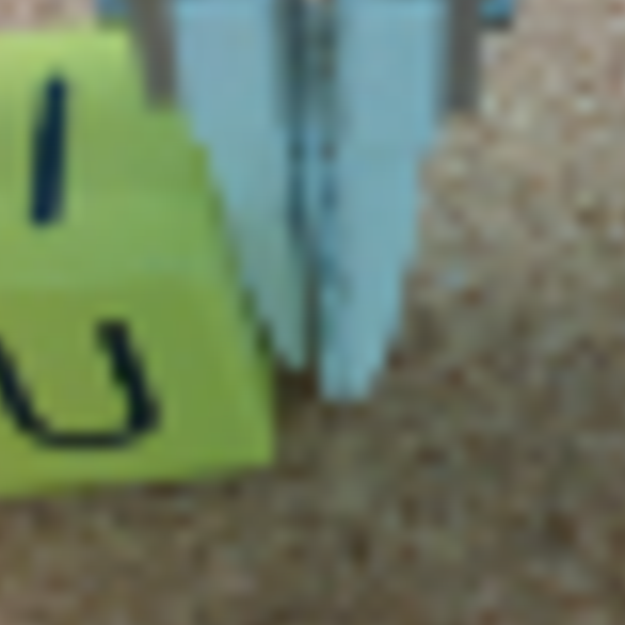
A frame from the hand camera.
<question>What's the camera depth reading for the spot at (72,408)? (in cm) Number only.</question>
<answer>18.5</answer>
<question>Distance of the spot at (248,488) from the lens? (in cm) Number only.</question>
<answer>18.1</answer>
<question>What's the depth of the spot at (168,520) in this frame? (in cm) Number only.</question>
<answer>17.9</answer>
